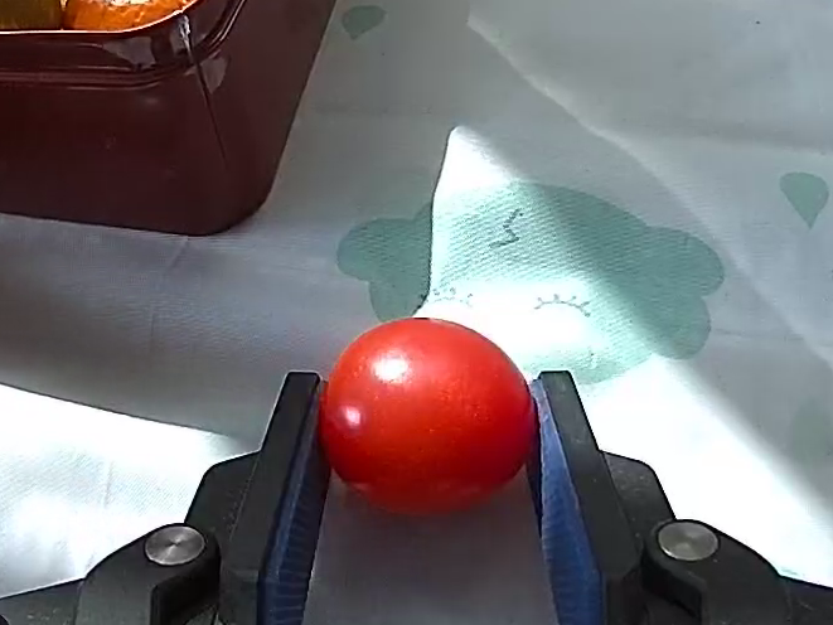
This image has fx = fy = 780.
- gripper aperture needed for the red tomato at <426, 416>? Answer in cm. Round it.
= 3
